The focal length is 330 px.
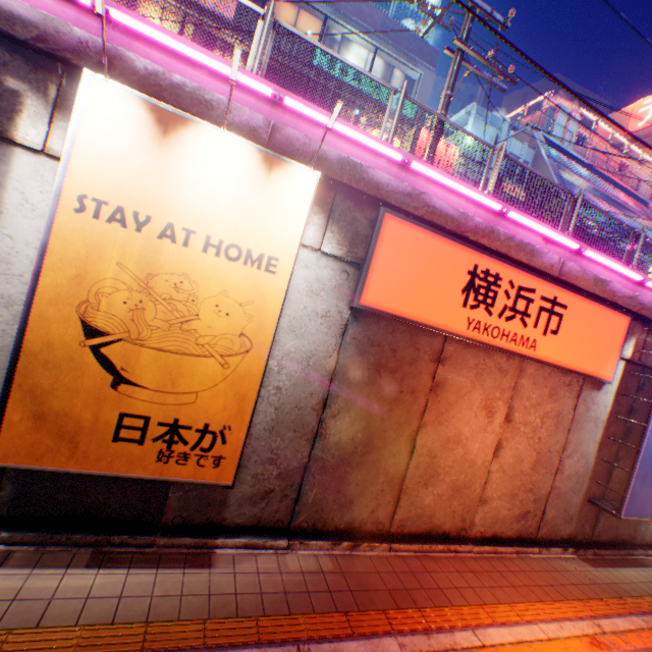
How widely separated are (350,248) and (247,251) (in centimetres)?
181

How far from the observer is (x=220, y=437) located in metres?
4.32

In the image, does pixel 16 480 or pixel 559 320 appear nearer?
pixel 16 480

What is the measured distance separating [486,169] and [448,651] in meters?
8.31

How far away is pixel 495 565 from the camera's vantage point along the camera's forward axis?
21.5 ft

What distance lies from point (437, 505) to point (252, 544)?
12.0 ft

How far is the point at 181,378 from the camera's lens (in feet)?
13.4

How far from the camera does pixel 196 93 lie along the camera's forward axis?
13.7ft

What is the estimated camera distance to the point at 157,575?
14.1 feet

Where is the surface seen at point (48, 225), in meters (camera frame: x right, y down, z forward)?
(-2.98, -1.08, 3.50)

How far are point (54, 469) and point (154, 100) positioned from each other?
436cm

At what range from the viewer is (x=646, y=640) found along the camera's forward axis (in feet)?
18.6

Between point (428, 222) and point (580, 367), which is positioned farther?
point (580, 367)

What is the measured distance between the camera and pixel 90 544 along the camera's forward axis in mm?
4449

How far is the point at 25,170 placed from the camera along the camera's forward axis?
389cm

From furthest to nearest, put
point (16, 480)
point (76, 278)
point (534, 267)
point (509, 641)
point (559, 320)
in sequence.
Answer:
point (559, 320), point (534, 267), point (509, 641), point (16, 480), point (76, 278)

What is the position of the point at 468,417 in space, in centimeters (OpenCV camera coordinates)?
(284, 182, 651)

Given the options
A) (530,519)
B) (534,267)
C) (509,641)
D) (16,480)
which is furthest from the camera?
(530,519)

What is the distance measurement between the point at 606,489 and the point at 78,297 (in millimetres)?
11689

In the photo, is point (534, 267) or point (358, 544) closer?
point (358, 544)

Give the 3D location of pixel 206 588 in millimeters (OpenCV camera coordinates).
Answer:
(-1582, 3467, 4309)

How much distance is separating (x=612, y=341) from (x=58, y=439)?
10.3 meters

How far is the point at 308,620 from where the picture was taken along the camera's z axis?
4.23 metres
